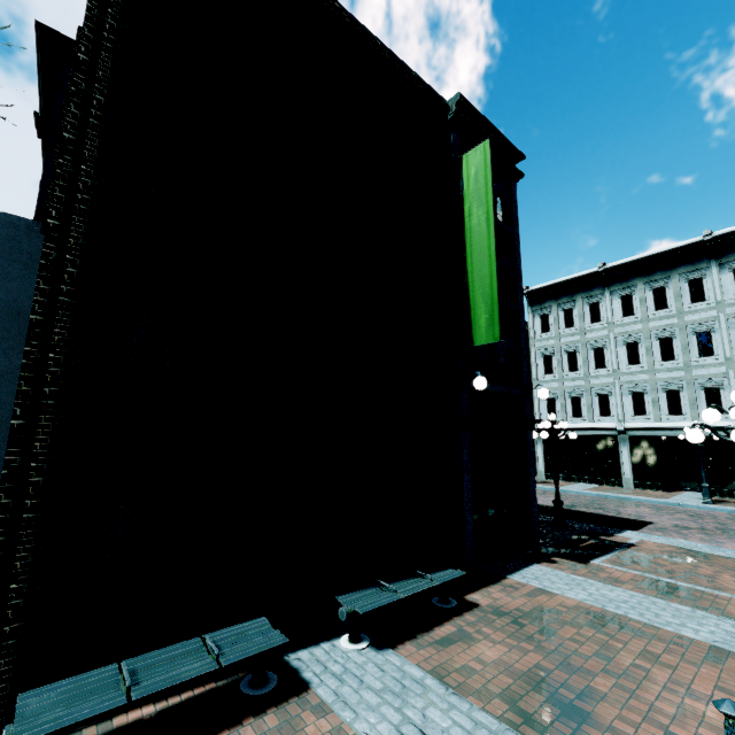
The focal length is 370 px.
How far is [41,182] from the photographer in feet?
31.7

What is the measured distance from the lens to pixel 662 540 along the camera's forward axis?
10633 millimetres

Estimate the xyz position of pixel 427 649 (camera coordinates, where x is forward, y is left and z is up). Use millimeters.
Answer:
(5141, -843, -3944)

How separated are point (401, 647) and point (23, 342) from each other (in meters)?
10.2

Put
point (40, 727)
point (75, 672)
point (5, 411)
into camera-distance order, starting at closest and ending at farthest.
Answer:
1. point (40, 727)
2. point (75, 672)
3. point (5, 411)

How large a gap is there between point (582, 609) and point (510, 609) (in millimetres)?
1286

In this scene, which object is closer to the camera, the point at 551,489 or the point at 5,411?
the point at 5,411

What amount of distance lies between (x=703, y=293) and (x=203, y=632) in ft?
86.3

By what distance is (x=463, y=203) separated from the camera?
995 cm

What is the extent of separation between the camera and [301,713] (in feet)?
12.9

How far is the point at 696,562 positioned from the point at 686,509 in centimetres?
944

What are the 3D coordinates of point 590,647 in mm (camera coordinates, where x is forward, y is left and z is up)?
(5258, -3196, -4001)

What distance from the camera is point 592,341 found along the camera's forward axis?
23.8 meters

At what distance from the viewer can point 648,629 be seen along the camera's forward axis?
5.74 metres

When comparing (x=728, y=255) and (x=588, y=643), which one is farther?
(x=728, y=255)

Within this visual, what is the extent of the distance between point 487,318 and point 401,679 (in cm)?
666

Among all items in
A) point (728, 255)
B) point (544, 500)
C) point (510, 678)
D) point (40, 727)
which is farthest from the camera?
point (728, 255)

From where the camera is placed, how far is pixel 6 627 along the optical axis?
3.54 metres

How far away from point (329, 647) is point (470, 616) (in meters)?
2.46

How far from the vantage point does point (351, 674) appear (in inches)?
179

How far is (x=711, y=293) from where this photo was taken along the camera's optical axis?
19578mm

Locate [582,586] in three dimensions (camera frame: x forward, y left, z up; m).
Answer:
(7.31, -4.28, -4.35)

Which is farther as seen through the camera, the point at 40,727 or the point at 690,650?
the point at 690,650
